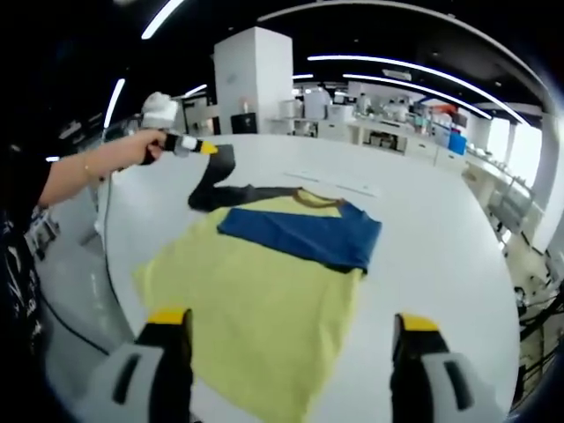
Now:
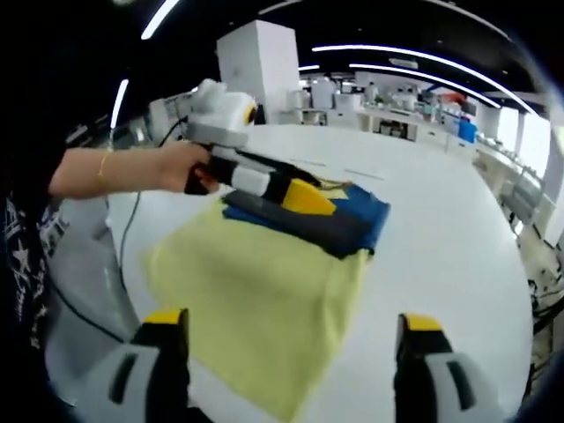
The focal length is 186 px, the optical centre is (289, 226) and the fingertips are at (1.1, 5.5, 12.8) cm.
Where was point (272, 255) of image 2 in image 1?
[267, 271]
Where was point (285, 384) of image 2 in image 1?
[286, 397]
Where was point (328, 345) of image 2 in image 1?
[324, 359]
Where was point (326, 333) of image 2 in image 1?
[323, 348]
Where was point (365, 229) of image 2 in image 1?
[358, 248]
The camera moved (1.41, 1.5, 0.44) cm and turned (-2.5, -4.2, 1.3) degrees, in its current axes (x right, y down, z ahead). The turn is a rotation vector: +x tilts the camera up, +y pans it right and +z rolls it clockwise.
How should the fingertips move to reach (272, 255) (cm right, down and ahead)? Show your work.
Match in image 1: (267, 271)
Lens distortion: too large to triangulate
Depth by eye ≈ 27.2 cm
Right of the camera = (x - centre x) * depth / focal length = (272 - 289) * 27.2 / 186 = -2.5 cm
Down from the camera = (y - centre y) * depth / focal length = (255 - 226) * 27.2 / 186 = 4.2 cm
From the fingertips = (right, down, depth) - fingertips = (-2.5, 4.2, 27.2) - (1.1, 5.5, 12.8) = (-3.6, -1.3, 14.4) cm
Between the fingers? no
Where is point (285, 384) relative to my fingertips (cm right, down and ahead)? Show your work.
Match in image 1: (286, 397)
Lens distortion: noticeable, but triangulation still works here
Without the rotation = (286, 397) rotated by (2.5, 4.2, -1.3) degrees = (303, 383)
Parallax in x = 303 - 285 = 18 px
Pixels from centre = 303 - 289 = 14 px
Depth = (focal length * move right - pixels from centre * move ahead) / parallax = (186 * 1.41 - 14 * 0.44) / 18 = (262.26 - 6.16) / 18 = 256.1 / 18 = 14.2 cm
Right of the camera ≈ -0.4 cm
Down from the camera ≈ 16.4 cm
From the fingertips = (right, down, depth) - fingertips = (-0.4, 16.4, 14.2) - (1.1, 5.5, 12.8) = (-1.5, 10.9, 1.4) cm
Between the fingers? no
